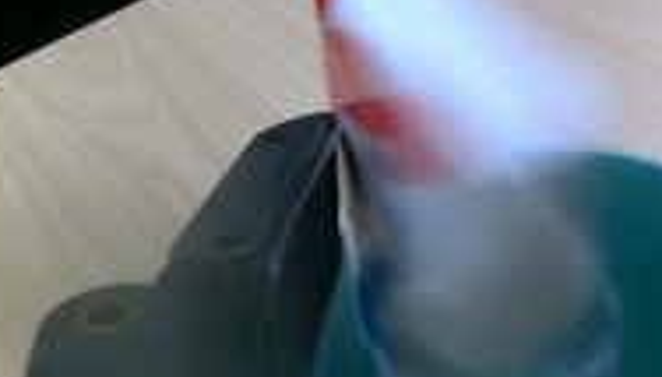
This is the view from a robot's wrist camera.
Is the surface at (146,86) nearer to the point the photo was taken from than the surface at (135,199)? Yes or no? Answer: no
Compared with the surface at (473,347), is the surface at (142,8) farther from the camera? Yes or no? Answer: yes
What depth would a depth sensor at the camera report for the surface at (272,237)? Roughly is fine. Answer: approx. 7 cm
what is distance of the surface at (656,1) to the camera
Roughly is fine. Answer: approx. 32 cm
